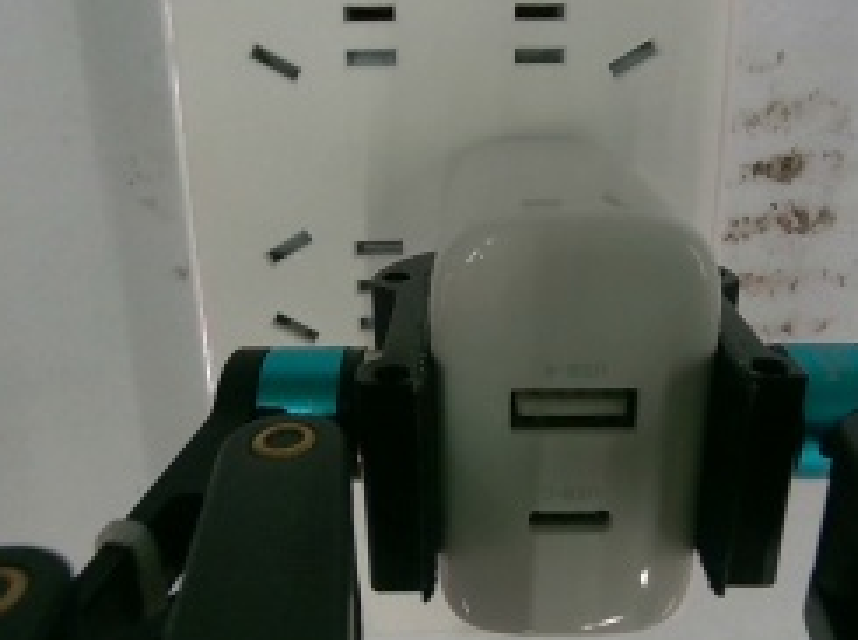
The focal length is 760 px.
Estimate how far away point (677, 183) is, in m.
0.123
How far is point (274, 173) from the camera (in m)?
0.120
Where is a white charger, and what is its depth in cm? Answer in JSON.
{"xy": [576, 309], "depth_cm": 8.0}
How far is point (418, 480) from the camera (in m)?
0.080
